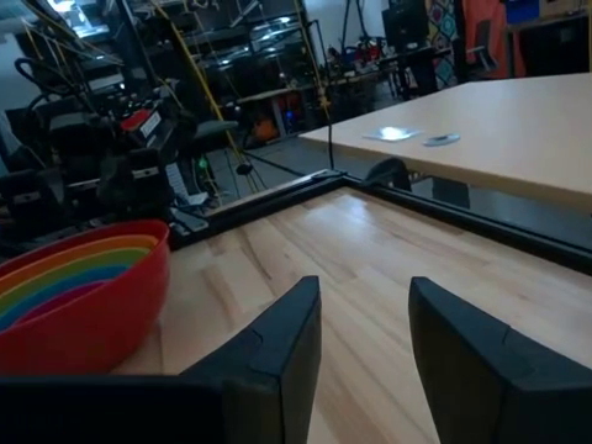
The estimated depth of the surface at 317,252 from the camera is fifty-six centimetres.
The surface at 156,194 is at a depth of fifty-eight centimetres.
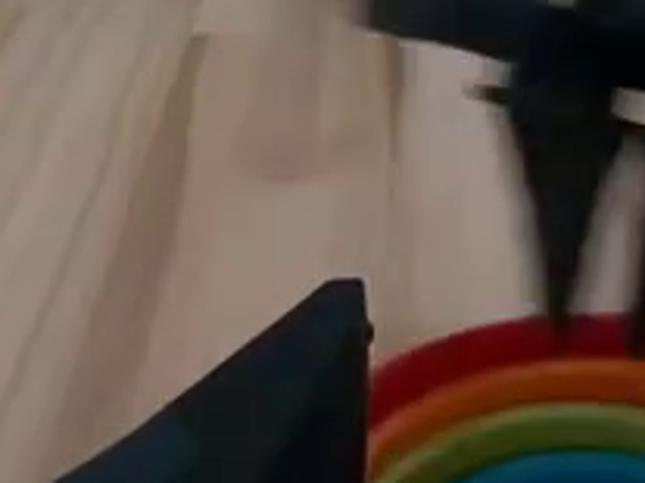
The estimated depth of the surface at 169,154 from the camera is sixty centimetres.
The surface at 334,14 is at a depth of seventy-three centimetres.
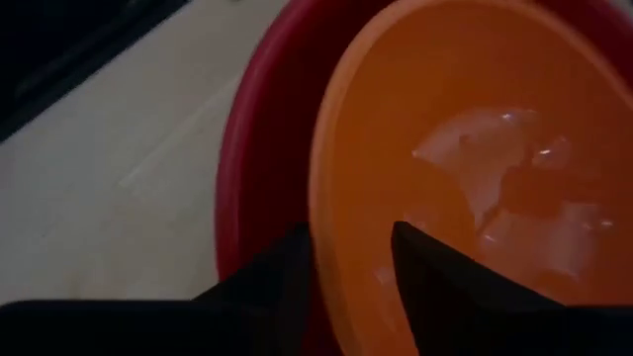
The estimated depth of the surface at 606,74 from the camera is fifteen centimetres.
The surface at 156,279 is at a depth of eighteen centimetres.
